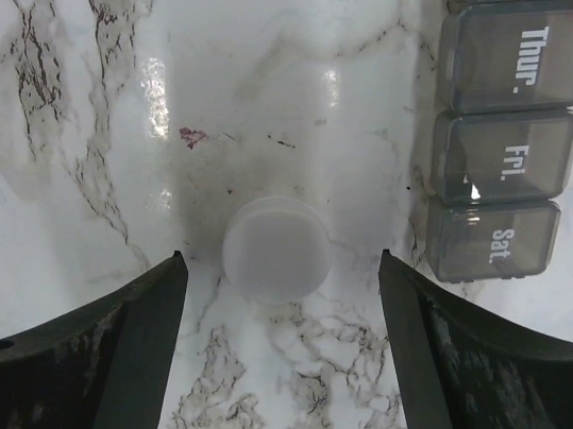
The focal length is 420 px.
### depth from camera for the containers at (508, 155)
It's about 11.9 centimetres away.

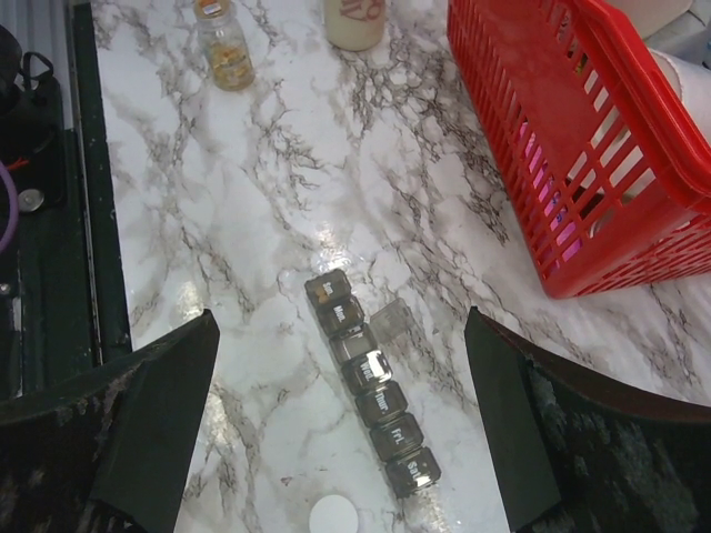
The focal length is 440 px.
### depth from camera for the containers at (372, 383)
It's about 36.7 centimetres away.

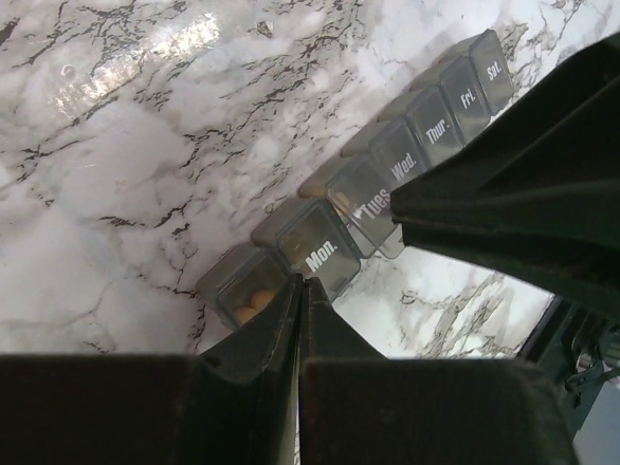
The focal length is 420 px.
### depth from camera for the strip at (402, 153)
It's about 18.1 centimetres away.

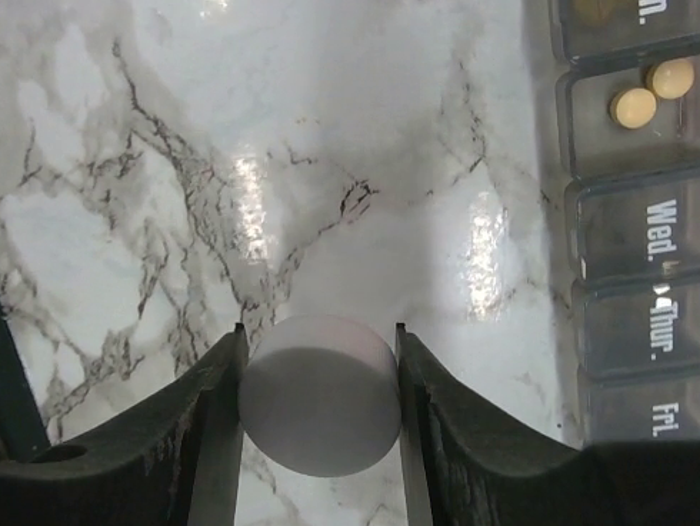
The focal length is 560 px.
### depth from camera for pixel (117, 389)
It's about 19.5 centimetres away.

